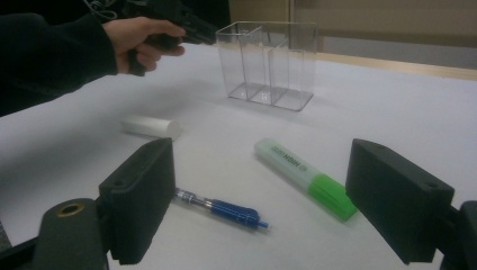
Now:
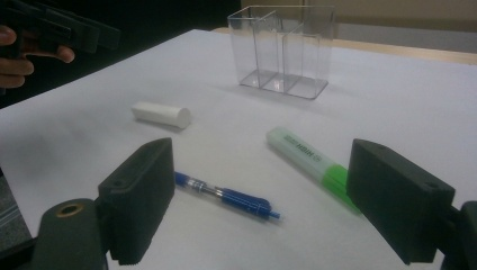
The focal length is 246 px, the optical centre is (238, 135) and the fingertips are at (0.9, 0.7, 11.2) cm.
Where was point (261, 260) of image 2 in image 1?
[251, 269]
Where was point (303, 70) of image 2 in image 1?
[289, 82]
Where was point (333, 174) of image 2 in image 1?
[319, 184]
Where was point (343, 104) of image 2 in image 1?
[328, 115]
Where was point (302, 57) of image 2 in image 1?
[287, 71]
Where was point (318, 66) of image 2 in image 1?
[303, 79]
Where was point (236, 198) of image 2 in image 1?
[226, 209]
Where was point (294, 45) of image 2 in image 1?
[279, 59]
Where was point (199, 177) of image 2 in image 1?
[189, 189]
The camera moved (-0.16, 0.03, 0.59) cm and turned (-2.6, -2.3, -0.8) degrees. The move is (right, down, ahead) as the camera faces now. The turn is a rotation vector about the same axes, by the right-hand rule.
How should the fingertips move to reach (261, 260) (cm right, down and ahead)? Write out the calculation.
In image 1: (251, 269)
Lens distortion: small
Without the rotation = (251, 269) rotated by (2.6, 2.3, 0.8) degrees = (259, 255)
Shift in y = 255 − 260 = -5 px, too small to triangulate
Depth by eye ≈ 17.5 cm
Right of the camera = (x − centre x) × depth / focal length = (261 − 238) × 17.5 / 246 = 1.6 cm
Down from the camera = (y − centre y) × depth / focal length = (260 − 135) × 17.5 / 246 = 8.9 cm
Offset = (right, down, depth) − fingertips = (1.6, 8.9, 17.5) − (0.9, 0.7, 11.2) = (0.7, 8.2, 6.3) cm
Between the fingers? no
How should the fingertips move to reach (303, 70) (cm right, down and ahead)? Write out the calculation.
In image 1: (289, 82)
Lens distortion: small
Without the rotation = (289, 82) rotated by (2.6, 2.3, 0.8) degrees = (301, 70)
Shift in x = 301 − 303 = -2 px, too small to triangulate
Depth by eye ≈ 30.6 cm
Right of the camera = (x − centre x) × depth / focal length = (303 − 238) × 30.6 / 246 = 8.1 cm
Down from the camera = (y − centre y) × depth / focal length = (70 − 135) × 30.6 / 246 = -8.1 cm
Offset = (right, down, depth) − fingertips = (8.1, -8.1, 30.6) − (0.9, 0.7, 11.2) = (7.2, -8.8, 19.4) cm
Between the fingers? no
